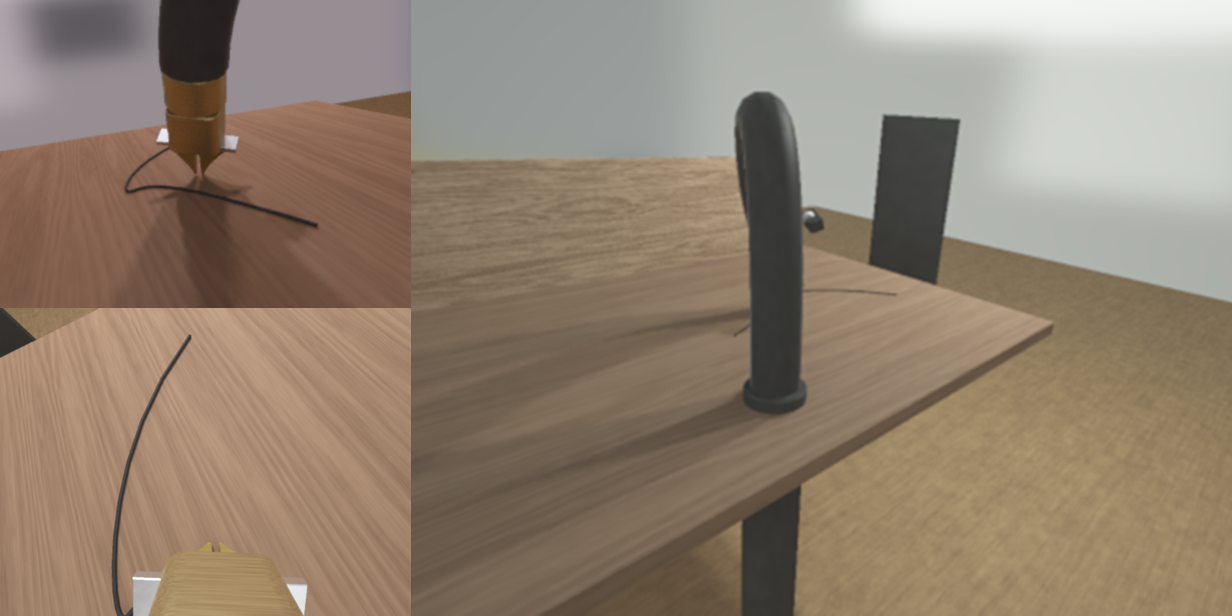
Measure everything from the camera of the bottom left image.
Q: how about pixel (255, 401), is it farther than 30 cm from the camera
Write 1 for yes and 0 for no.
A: 0
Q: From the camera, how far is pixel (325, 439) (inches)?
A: ~6.7 in
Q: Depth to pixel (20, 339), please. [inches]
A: ~40.5 in
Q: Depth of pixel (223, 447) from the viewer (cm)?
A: ~18.4 cm
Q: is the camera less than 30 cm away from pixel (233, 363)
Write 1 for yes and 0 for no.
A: 1
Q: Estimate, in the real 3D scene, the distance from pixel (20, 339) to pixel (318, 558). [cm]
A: ~158.7 cm
